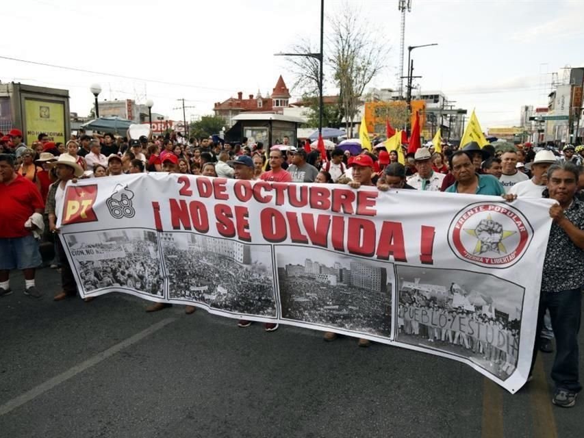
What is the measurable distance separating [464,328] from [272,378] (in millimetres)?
1533

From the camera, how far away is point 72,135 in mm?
16774

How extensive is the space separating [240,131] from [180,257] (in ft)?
52.1

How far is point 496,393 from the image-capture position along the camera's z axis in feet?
12.2

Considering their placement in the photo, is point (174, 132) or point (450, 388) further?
point (174, 132)

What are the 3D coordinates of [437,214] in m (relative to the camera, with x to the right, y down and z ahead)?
(1.16, -0.04, 4.00)

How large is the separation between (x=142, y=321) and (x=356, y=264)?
7.75 ft

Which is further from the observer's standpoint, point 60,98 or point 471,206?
point 60,98

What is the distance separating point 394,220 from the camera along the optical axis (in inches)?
165

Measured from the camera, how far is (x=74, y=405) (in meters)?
3.49

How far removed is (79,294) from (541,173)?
536 centimetres

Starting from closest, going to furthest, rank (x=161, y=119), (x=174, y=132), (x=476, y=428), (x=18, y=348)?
(x=476, y=428) < (x=18, y=348) < (x=174, y=132) < (x=161, y=119)

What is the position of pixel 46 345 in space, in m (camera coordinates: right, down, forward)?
(-2.26, 1.17, 4.56)

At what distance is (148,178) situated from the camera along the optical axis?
5.41 meters

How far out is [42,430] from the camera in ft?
10.5

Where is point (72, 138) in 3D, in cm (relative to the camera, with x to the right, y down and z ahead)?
(-668, -245, 1509)

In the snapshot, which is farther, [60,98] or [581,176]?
[60,98]

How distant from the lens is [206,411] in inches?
134

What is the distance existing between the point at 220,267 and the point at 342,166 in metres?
6.32

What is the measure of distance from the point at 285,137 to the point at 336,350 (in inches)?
581

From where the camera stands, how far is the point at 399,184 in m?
4.79

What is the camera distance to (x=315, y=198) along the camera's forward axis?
14.8 feet

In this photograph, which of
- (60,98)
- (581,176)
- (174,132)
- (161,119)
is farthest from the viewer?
(161,119)
